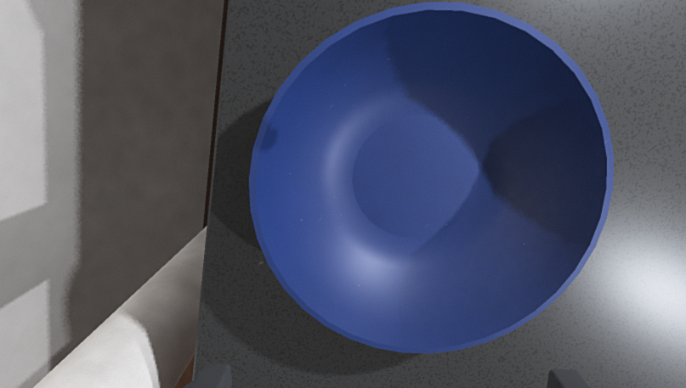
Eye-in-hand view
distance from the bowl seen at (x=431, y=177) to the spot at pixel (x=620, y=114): 110 millimeters
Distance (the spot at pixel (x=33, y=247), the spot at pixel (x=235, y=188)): 386 millimeters
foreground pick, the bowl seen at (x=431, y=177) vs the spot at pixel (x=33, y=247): The bowl seen at (x=431, y=177)
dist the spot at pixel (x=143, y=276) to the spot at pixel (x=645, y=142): 804 millimeters
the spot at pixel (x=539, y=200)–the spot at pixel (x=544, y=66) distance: 72 millimeters
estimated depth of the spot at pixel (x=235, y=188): 229 millimeters
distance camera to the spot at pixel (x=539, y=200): 205 millimeters
